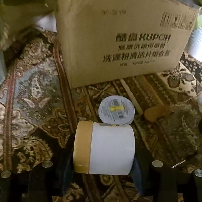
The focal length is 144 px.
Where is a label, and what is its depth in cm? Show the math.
Position in the image: (116, 111)
Edge pixels: (98, 107), (134, 112)
Span in pixels = √((134 - 98)² + (112 - 107)²) = 36 px
Real span ≈ 4.9 cm
Distance from the camera = focal length · real span / span in pixels = 144 · 4.9 / 36 = 19.6 cm
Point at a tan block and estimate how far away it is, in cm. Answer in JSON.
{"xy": [155, 112], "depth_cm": 20.3}
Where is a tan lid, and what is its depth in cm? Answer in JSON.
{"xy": [82, 147], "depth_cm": 8.7}
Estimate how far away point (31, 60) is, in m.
0.279
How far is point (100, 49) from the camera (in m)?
0.187
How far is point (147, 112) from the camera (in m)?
0.201
